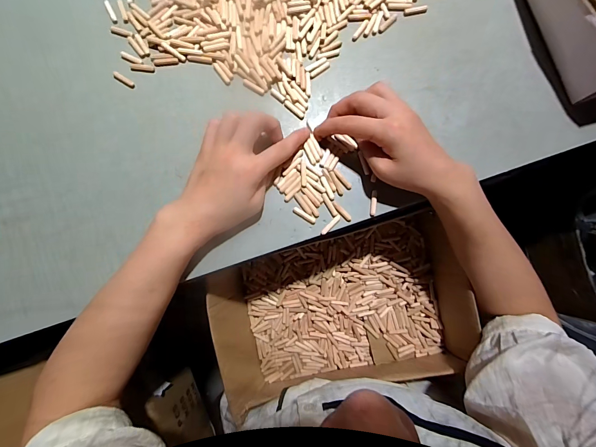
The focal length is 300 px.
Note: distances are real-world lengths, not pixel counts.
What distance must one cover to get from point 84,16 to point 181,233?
1.006ft

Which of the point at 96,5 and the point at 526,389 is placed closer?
the point at 526,389

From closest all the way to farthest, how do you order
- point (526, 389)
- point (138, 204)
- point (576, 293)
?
point (526, 389)
point (138, 204)
point (576, 293)

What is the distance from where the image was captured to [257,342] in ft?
1.699

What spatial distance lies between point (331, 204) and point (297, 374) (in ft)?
1.054

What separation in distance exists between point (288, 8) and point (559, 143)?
37.0 centimetres

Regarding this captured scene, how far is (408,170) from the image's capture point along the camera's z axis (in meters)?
0.306

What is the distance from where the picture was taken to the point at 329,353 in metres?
0.499

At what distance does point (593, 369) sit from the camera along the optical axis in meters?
0.296

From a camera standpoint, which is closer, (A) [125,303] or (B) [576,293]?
(A) [125,303]

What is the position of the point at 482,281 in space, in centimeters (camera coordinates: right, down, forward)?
(22.5, 7.0, 36.9)

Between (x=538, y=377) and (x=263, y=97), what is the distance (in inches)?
15.98

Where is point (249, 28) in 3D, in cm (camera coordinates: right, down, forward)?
(-5.9, -23.5, 36.3)

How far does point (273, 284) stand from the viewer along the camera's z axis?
1.662ft

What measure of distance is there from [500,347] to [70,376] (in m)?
0.440

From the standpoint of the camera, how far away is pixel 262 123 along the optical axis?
1.049ft

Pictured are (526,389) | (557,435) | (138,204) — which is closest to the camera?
(557,435)

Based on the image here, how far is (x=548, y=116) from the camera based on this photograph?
365mm

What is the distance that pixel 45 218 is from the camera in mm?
354

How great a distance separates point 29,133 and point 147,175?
151 millimetres

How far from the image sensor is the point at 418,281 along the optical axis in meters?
0.477

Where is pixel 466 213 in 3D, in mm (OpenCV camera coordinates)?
(180, -11, 323)
